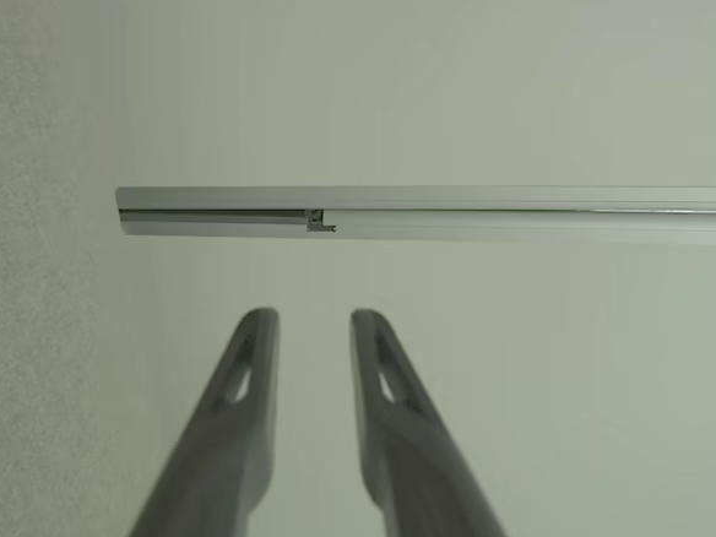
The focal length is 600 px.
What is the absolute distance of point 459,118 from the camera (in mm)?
659

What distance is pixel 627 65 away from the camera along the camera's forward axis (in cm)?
63.3

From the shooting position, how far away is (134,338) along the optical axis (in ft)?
1.231

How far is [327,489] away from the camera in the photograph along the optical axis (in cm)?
88.3

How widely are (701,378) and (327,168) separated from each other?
551mm

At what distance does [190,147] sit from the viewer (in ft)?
2.212

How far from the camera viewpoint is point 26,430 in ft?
0.808

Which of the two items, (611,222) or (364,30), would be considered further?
(611,222)

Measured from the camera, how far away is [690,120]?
65.7 centimetres

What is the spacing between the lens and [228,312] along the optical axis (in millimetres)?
762

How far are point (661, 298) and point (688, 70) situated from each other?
26.8 cm

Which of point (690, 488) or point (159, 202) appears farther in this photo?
point (690, 488)

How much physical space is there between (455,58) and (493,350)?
0.364m

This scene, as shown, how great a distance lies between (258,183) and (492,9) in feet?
1.006

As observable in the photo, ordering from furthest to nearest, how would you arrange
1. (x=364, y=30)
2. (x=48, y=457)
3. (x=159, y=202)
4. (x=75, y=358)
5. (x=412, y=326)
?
(x=412, y=326) > (x=159, y=202) > (x=364, y=30) > (x=75, y=358) > (x=48, y=457)

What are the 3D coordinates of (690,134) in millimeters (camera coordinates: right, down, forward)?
(360, -146, 663)

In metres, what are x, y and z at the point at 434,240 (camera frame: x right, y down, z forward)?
(0.090, -0.032, 0.718)

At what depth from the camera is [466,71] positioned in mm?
637

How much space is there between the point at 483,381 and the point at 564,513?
10.33 inches

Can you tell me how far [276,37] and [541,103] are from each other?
0.947 ft

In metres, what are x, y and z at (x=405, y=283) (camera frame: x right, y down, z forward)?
(0.057, 0.019, 0.745)

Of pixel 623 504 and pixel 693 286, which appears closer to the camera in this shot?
pixel 693 286

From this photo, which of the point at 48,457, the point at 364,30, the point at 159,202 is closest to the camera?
the point at 48,457
